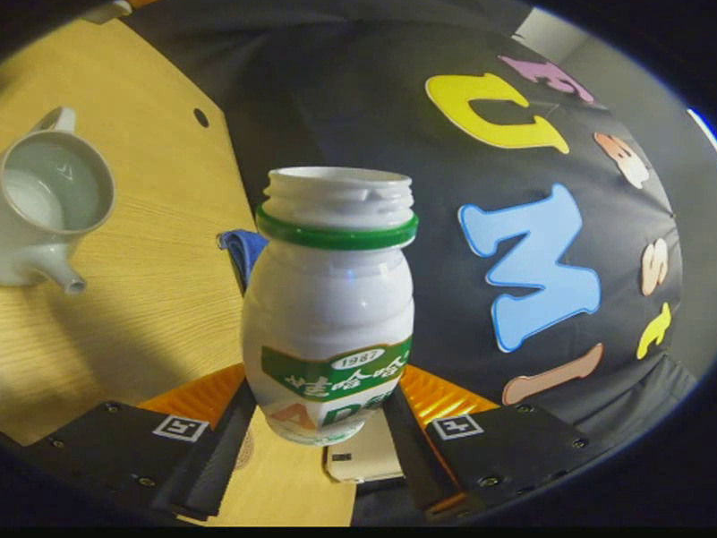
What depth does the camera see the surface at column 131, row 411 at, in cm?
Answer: Roughly 6.1 centimetres.
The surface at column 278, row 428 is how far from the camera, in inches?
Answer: It's roughly 4.6 inches from the lens.
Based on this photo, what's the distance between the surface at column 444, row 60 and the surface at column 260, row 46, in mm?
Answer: They're about 362 millimetres apart.
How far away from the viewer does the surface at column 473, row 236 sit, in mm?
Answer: Close to 466 millimetres.
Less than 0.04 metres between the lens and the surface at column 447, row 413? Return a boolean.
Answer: False
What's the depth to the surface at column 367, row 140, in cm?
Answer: Roughly 46.8 centimetres from the viewpoint.
